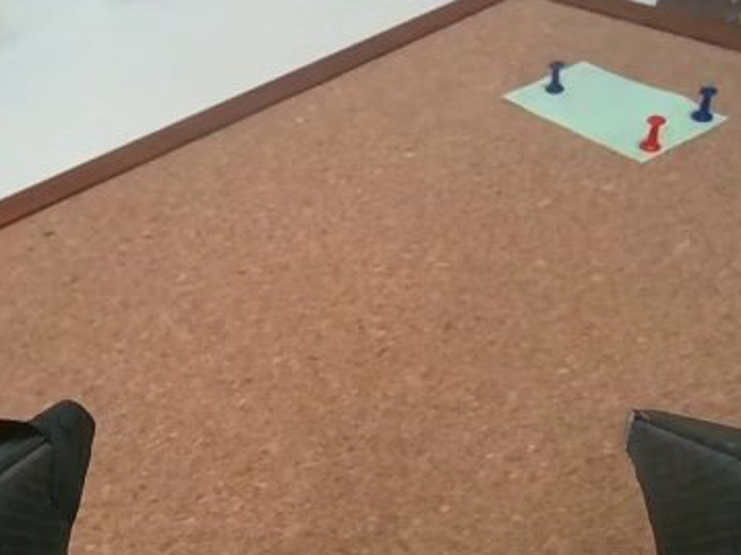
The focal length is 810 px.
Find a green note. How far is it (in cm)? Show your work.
Pixel: (603, 104)
Opposite edges: (511, 91), (705, 131)
Span in pixels = sqrt((705 - 511)**2 + (131 - 91)**2) = 198 px
Real span ~ 8.1 cm
Distance = focal length * real span / span in pixels = 810 * 8.1 / 198 = 33.1 cm
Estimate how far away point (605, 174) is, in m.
0.293
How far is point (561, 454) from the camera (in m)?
0.203
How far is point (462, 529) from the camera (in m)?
0.190
